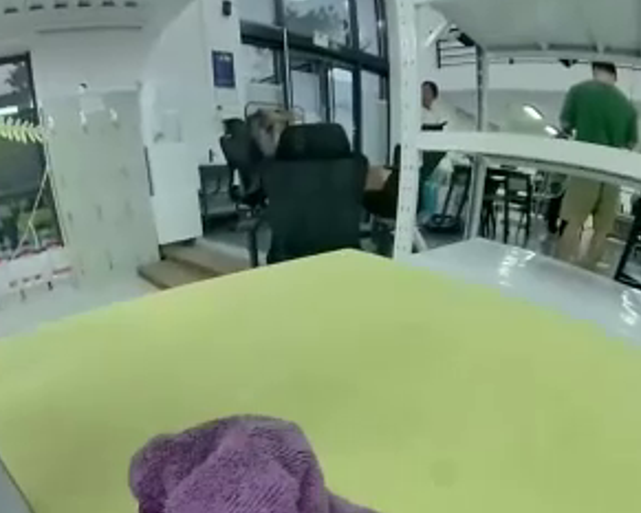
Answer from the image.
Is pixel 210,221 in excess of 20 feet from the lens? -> Nope
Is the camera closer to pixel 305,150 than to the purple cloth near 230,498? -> Nope
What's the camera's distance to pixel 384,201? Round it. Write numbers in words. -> Nine feet
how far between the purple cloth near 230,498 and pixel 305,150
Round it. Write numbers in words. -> Six feet
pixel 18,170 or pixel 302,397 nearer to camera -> Pixel 302,397
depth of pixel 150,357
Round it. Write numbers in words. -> One foot
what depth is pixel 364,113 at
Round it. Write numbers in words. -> Twenty-one feet
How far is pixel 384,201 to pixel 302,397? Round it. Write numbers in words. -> Eight feet
